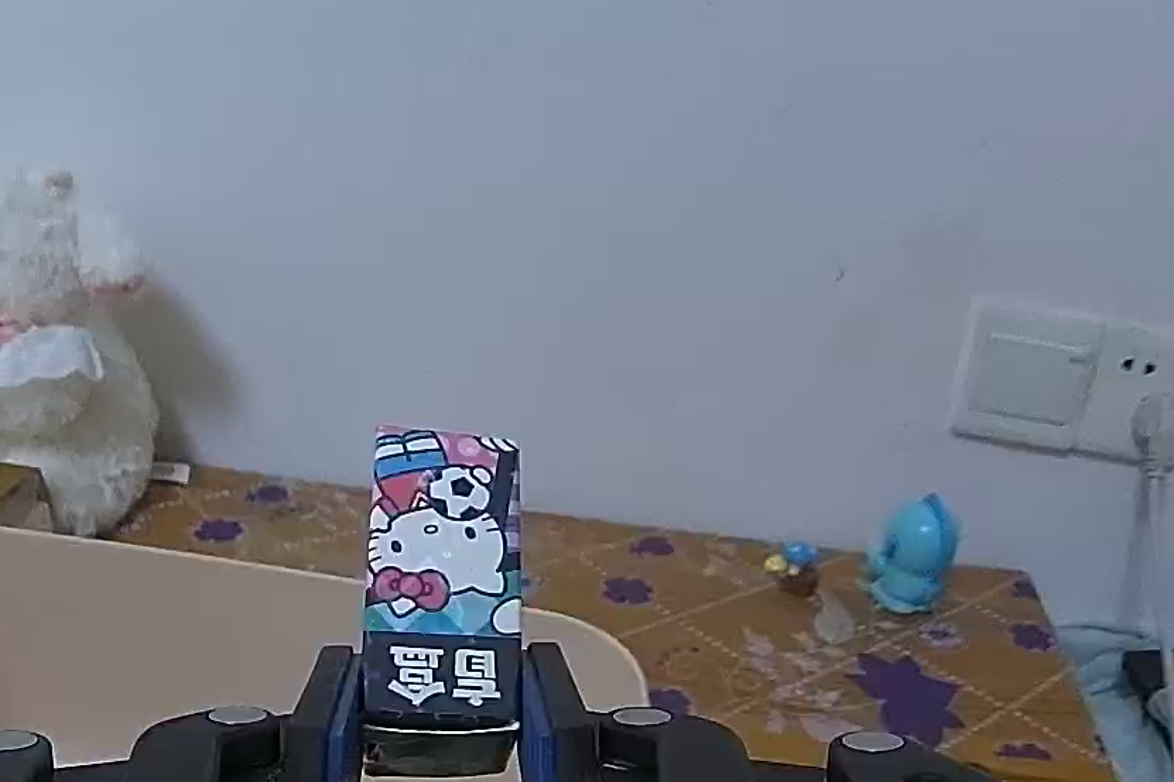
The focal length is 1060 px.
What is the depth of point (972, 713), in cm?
48.9
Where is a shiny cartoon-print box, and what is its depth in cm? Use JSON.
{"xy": [444, 500], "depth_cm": 14.7}
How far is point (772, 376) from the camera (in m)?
0.616
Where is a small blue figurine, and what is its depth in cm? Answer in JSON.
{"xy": [914, 551], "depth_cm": 55.9}
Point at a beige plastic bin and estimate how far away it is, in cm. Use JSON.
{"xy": [75, 640], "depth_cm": 41.2}
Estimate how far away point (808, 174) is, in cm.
56.7
